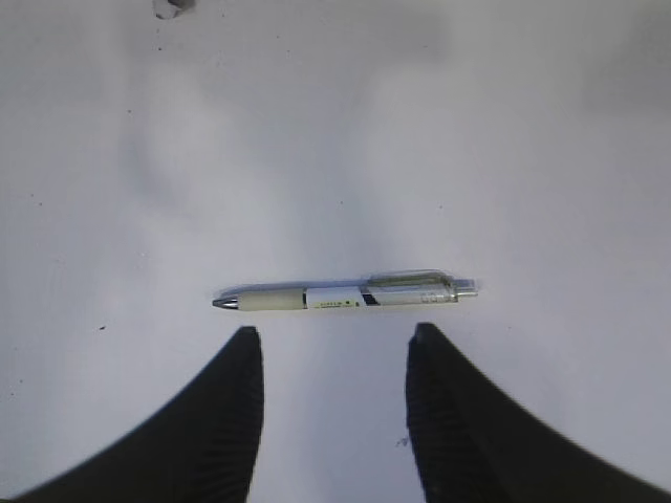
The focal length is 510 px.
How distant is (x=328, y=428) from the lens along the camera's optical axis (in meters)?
0.31

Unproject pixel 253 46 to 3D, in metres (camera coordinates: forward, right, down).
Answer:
(0.275, -0.045, -0.098)

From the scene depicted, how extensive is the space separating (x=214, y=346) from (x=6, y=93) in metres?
0.19

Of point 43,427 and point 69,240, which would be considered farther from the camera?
point 43,427

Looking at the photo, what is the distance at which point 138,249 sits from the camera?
303 mm

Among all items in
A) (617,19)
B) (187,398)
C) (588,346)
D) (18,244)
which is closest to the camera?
(187,398)

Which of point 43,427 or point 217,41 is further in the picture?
point 43,427

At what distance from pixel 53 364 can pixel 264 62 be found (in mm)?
226

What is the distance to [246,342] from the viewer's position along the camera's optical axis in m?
0.11

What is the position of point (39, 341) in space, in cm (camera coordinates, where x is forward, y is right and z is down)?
(32.1, -18.4, 6.8)

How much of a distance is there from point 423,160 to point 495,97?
0.158ft

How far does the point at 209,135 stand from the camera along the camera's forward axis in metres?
0.29

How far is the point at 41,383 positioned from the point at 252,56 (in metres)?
0.24

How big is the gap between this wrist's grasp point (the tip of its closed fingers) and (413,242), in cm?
17.1

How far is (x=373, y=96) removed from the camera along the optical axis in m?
0.27

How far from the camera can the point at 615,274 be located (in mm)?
277

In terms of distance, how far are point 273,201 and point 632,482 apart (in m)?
0.24

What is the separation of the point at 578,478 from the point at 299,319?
24.4cm

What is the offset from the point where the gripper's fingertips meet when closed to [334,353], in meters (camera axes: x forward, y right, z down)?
(0.182, 0.000, 0.047)

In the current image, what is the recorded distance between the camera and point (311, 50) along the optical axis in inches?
10.72

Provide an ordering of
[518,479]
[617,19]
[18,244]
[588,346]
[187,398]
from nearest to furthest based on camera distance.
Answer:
1. [518,479]
2. [187,398]
3. [617,19]
4. [588,346]
5. [18,244]

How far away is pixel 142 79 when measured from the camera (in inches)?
11.18

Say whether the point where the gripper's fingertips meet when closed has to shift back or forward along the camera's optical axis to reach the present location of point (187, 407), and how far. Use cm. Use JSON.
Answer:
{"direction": "back", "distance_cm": 3.8}

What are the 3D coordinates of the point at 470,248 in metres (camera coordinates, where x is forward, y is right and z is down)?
(0.282, 0.073, 0.010)

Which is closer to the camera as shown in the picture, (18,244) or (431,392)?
(431,392)

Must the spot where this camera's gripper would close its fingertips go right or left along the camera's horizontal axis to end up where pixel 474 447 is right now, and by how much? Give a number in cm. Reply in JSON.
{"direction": "right", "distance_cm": 2.0}

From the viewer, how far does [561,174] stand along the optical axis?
27.0 centimetres
